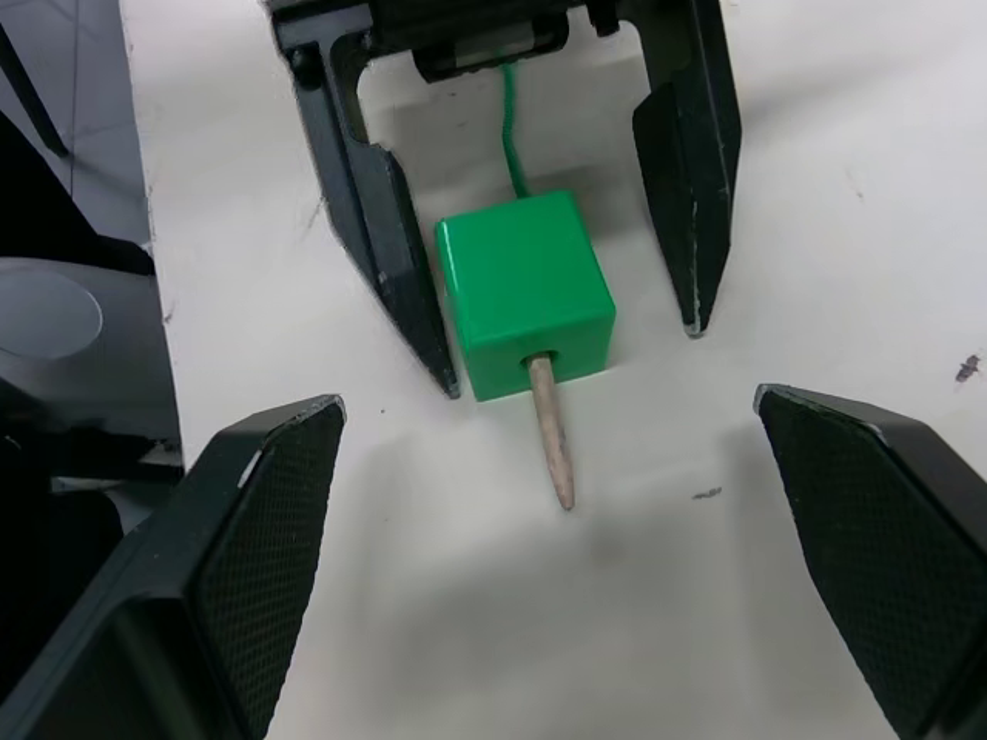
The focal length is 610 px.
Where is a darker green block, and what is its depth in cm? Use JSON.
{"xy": [526, 284], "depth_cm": 11.3}
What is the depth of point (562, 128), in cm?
15.7
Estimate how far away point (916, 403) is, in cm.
12.4
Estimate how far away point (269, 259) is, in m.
0.152
